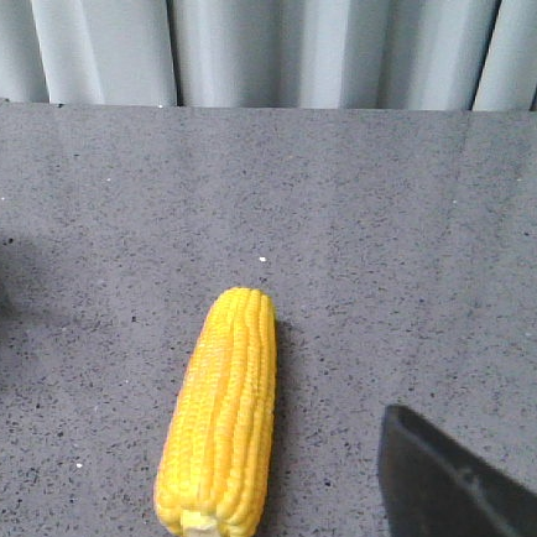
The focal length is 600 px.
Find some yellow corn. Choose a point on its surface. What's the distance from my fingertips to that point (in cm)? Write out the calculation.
Where the fingertips would meet: at (189, 448), depth ~ 11.7 cm
Yellow corn: at (209, 491), depth ~ 26.3 cm
Ahead = object depth - fingertip depth = 26.3 - 11.7 = 14.6 cm
Right of the fingertips ~ 1.0 cm
Down from the fingertips ~ 5.8 cm
Total distance = sqrt(ahead**2 + right**2 + down**2) = sqrt(14.6**2 + 1.0**2 + 5.8**2) = 15.7 cm
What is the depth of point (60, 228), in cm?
50.4
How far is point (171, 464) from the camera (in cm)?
27.8
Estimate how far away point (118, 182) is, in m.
0.549
